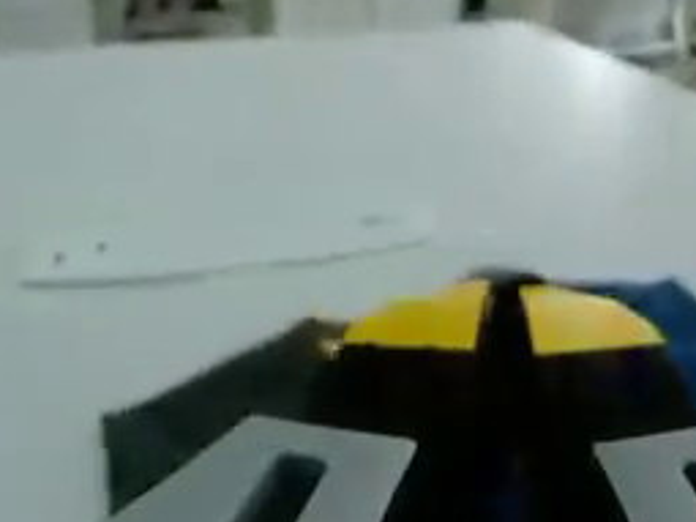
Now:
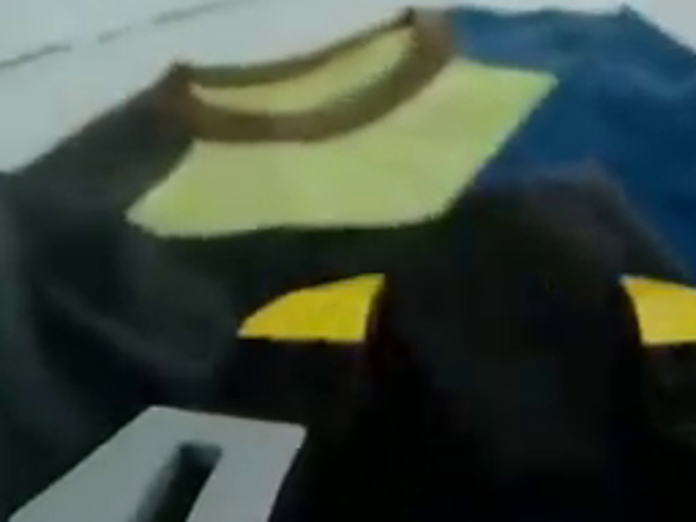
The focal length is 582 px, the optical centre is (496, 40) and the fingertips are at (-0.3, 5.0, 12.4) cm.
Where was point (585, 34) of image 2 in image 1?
[639, 304]
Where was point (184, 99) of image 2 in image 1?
[308, 356]
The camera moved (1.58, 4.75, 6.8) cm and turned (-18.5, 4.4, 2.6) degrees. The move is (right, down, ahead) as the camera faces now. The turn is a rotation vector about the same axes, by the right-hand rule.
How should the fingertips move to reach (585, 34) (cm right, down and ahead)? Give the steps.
Same point in image 1: (639, 304)
Lens distortion: too large to triangulate
Depth ≈ 28.1 cm
Right of the camera = (x - centre x) × depth / focal length = (585 - 496) × 28.1 / 582 = 4.3 cm
Down from the camera = (y - centre y) × depth / focal length = (34 - 40) × 28.1 / 582 = -0.3 cm
From the fingertips = (right, down, depth) - fingertips = (4.3, -0.3, 28.1) - (-0.3, 5.0, 12.4) = (4.6, -5.3, 15.7) cm
Between the fingers? no
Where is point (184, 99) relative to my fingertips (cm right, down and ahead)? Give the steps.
Same point in image 1: (308, 356)
Lens distortion: large, but it has little effect on this depth
Without the rotation = (308, 356) rotated by (18.5, -4.4, -2.6) degrees = (291, 155)
Shift in x = 291 - 184 = 107 px
Pixels from centre = 291 - 496 = -205 px
Depth = (focal length × move right - pixels from centre × move ahead) / shift = (582 × 1.58 - (-205) × 6.8) / 107 = (919.56 - (-1394)) / 107 = 2313.56 / 107 = 21.6 cm
Right of the camera ≈ -13.0 cm
Down from the camera ≈ 2.5 cm
From the fingertips = (right, down, depth) - fingertips = (-13.0, 2.5, 21.6) - (-0.3, 5.0, 12.4) = (-12.7, -2.5, 9.2) cm
Between the fingers? no
